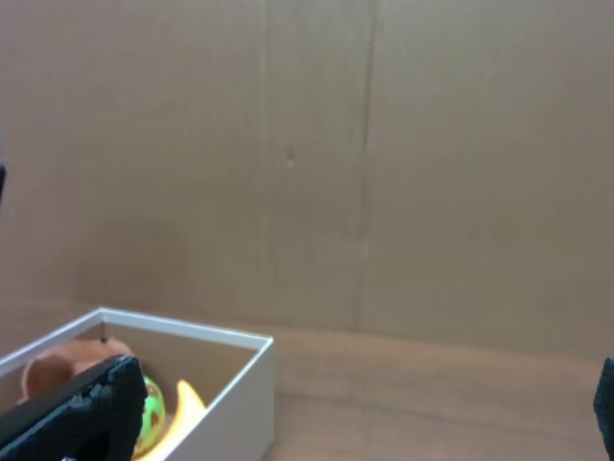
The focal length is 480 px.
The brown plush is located 0.368 m from the end effector's fingertips.
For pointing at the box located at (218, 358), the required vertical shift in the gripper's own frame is down.
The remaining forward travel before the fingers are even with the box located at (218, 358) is 0.269 m.
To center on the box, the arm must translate left.
